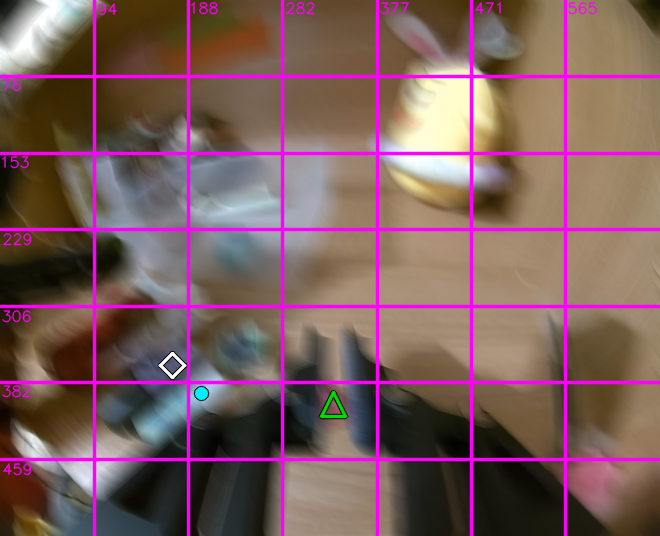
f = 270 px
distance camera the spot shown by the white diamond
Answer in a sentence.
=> The camera sees the spot shown by the white diamond at a depth of 5.4 inches.
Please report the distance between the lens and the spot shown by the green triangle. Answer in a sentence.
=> The spot shown by the green triangle sits 5.6 inches from the camera.
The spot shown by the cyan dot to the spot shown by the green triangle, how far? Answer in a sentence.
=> Measured in 3D, the distance from the spot shown by the cyan dot to the spot shown by the green triangle is 3.1 inches.
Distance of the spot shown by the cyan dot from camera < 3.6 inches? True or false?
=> false
